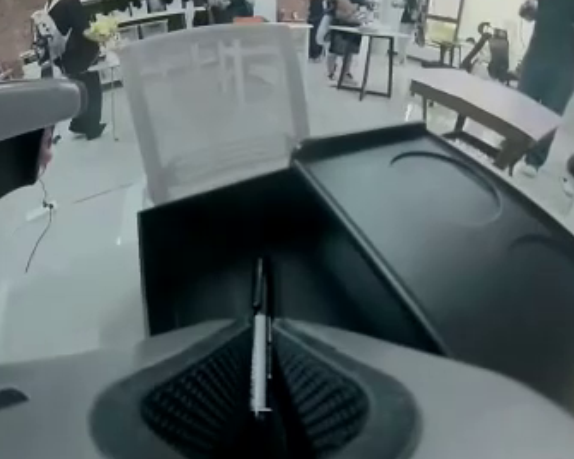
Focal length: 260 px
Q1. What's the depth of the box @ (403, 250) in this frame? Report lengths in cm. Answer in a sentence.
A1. In this image, the depth of the box @ (403, 250) is roughly 13.0 centimeters.

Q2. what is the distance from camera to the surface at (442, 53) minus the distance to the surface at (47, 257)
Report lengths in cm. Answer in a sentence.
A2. The extra depth of the surface at (442, 53) over the surface at (47, 257) is 130.4 centimeters.

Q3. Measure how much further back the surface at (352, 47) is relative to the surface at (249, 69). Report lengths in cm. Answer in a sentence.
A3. Measured from the camera, the surface at (352, 47) sits behind the surface at (249, 69) by 205.9 centimeters.

